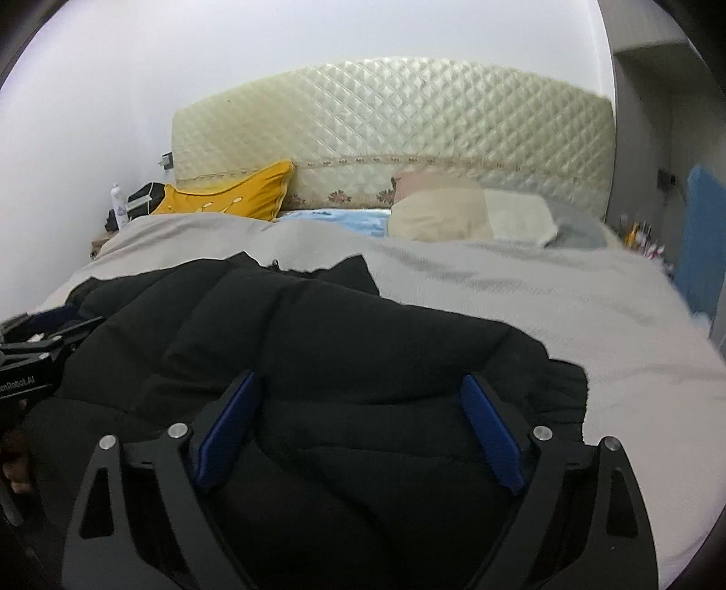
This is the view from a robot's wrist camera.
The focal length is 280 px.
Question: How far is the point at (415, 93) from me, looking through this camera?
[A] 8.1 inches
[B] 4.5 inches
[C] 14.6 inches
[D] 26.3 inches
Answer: D

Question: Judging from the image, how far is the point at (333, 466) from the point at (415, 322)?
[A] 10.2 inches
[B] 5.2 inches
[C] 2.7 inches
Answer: C

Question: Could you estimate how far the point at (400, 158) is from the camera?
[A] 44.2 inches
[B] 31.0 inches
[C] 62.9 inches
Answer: B

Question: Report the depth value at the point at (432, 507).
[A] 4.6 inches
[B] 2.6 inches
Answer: B

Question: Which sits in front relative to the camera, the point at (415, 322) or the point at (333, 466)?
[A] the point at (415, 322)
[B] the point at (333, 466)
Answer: B

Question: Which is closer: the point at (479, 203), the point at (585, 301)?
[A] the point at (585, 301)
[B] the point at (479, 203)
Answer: A

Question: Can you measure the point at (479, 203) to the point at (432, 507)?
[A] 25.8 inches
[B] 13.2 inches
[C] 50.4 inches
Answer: A

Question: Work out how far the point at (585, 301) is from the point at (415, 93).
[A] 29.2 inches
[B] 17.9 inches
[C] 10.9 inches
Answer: A

